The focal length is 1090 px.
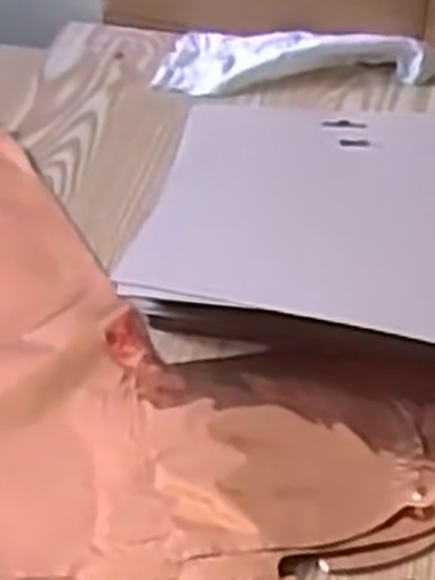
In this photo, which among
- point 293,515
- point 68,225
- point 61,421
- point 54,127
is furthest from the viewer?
point 54,127

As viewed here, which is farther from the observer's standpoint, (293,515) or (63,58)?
(63,58)

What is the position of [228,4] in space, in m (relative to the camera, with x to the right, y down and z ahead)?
(0.008, -0.215, 0.827)

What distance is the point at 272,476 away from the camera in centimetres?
50.8

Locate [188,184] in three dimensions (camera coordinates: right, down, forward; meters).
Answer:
(-0.017, -0.062, 0.635)

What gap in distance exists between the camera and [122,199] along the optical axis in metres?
0.70

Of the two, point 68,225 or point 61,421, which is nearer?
point 61,421

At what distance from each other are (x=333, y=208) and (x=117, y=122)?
20.7 centimetres

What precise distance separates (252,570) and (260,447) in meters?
0.07

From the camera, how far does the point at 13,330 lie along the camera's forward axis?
0.60 meters

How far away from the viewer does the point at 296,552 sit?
0.48 m

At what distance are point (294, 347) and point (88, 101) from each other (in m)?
0.29

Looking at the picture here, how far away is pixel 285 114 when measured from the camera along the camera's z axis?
27.06 inches

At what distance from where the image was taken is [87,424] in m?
0.55

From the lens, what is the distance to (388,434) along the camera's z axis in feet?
1.72

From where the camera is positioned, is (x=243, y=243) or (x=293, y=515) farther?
(x=243, y=243)

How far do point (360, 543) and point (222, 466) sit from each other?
74 millimetres

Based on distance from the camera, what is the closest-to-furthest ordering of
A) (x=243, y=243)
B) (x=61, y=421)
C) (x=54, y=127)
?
(x=61, y=421)
(x=243, y=243)
(x=54, y=127)

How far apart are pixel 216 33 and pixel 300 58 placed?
0.258 ft

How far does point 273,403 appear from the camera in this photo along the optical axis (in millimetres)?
551

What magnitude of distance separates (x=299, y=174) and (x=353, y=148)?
0.04 m

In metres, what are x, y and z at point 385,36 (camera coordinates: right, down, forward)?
(0.119, -0.179, 0.778)

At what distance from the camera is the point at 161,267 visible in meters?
0.59
